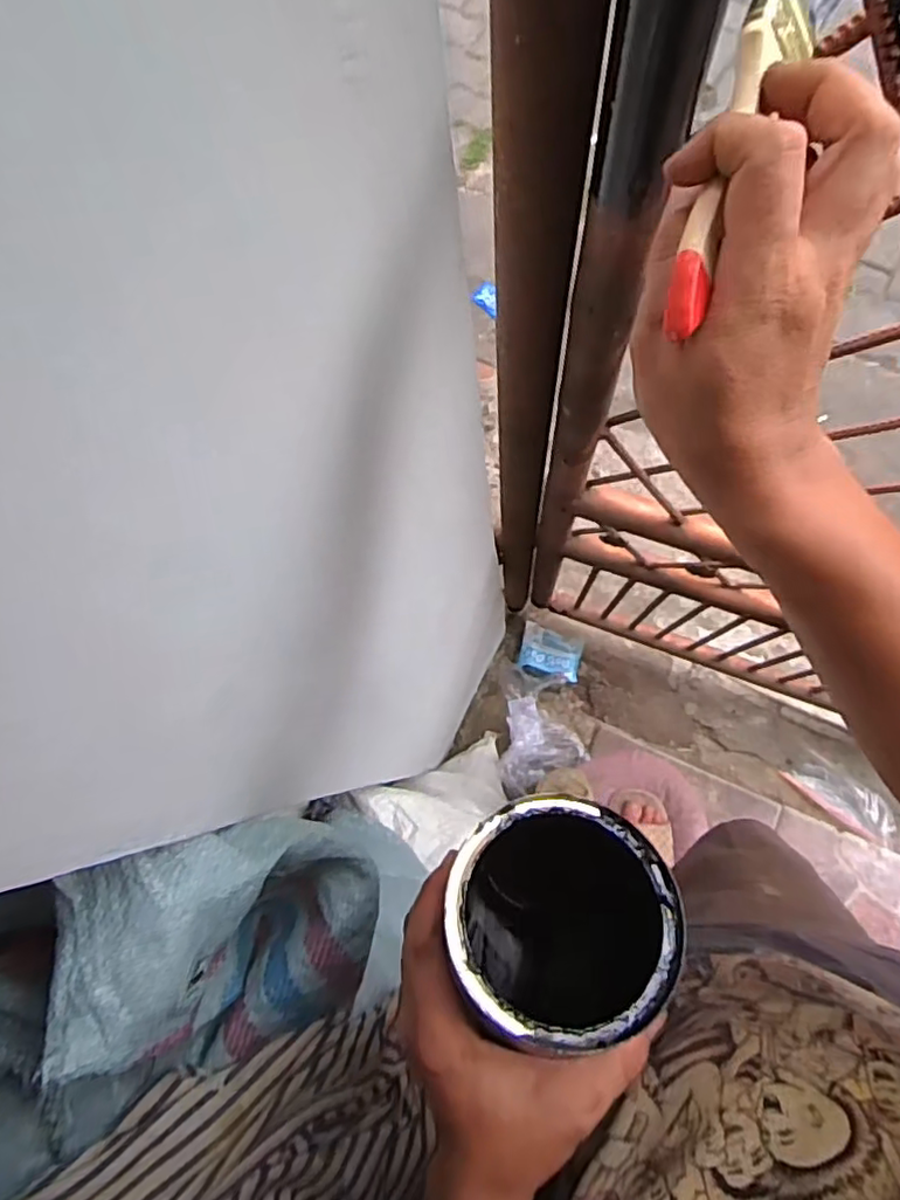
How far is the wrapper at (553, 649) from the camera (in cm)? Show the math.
Opposite edges: (519, 648), (581, 662)
Actual size ≈ 14.4 cm
Size in the image = √((581 − 519)² + (662 − 648)²) = 64 px
Focal length ≈ 700 px
Distance = focal length × actual size ÷ size in the image = 700 × 14.4 ÷ 64 = 157.5 cm
